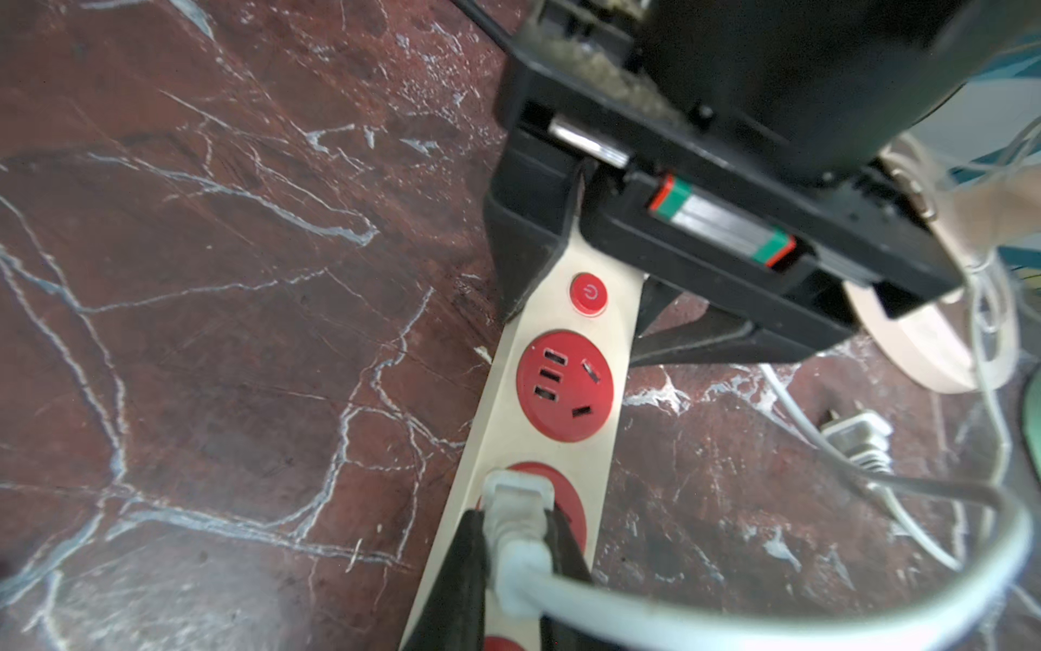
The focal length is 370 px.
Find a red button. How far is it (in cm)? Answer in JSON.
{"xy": [588, 292], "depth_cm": 13.9}
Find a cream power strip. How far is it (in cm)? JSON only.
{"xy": [496, 427], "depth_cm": 11.9}
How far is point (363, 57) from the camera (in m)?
0.17
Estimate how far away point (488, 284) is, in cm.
16.4
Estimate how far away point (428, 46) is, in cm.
18.7
